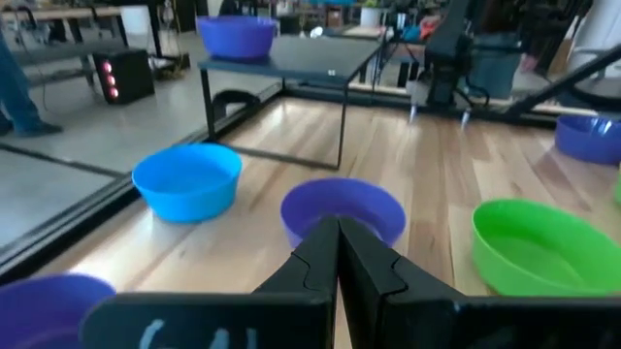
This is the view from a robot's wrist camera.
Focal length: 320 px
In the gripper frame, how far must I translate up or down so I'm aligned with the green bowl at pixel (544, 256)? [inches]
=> 4.8 in down
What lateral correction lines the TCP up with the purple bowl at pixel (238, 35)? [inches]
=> 4.4 in left
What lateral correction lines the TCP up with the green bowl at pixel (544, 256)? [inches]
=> 8.6 in right
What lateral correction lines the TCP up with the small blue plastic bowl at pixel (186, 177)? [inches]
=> 6.7 in left
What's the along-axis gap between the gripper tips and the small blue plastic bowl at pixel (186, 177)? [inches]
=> 10.9 in
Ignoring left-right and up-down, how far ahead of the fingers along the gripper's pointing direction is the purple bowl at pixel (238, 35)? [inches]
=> 14.3 in
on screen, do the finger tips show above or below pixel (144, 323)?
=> above
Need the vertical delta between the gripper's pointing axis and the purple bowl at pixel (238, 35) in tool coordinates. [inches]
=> 3.7 in up
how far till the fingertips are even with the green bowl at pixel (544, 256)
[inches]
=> 6.6 in
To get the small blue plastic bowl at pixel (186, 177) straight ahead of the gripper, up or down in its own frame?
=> down
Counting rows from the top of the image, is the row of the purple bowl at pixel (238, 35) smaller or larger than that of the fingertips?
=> smaller
